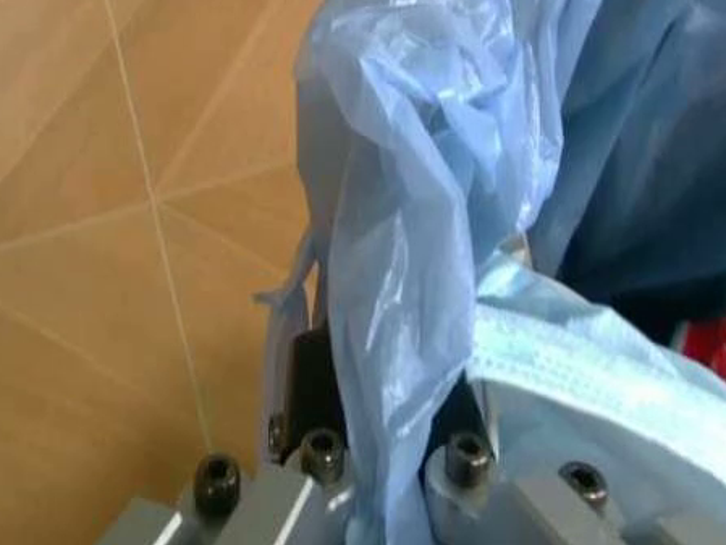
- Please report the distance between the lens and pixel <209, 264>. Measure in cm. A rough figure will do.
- Somewhere near 53 centimetres.
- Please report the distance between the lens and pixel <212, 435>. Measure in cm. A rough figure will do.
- Somewhere near 46 centimetres.
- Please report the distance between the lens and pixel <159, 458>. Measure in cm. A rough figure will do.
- Somewhere near 45 centimetres.
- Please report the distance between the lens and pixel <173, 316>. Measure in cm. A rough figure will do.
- Somewhere near 50 centimetres.
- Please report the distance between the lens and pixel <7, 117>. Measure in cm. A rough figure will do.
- Somewhere near 55 centimetres.
